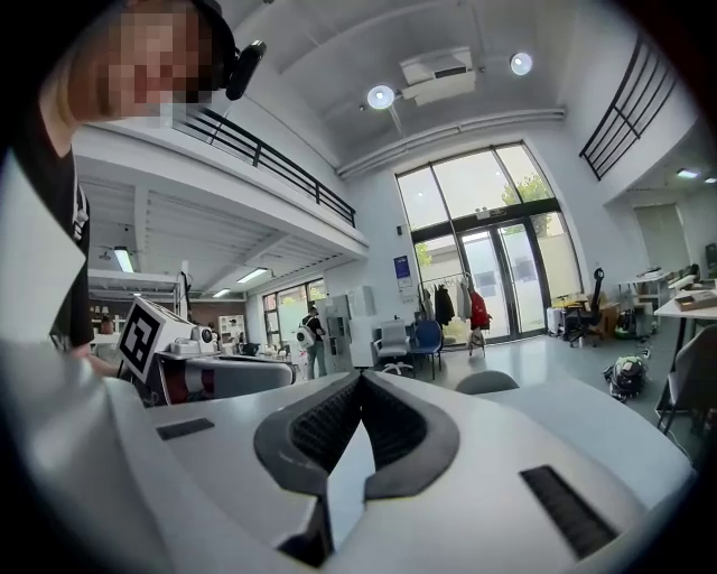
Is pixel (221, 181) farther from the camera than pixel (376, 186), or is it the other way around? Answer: Pixel (376, 186)
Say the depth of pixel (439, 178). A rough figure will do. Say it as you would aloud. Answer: Three hundred fifty-five centimetres
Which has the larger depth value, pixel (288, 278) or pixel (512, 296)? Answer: Pixel (288, 278)
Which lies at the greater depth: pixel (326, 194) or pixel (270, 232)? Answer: Pixel (326, 194)
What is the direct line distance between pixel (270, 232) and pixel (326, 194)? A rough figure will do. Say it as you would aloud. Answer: One hundred sixty-eight centimetres
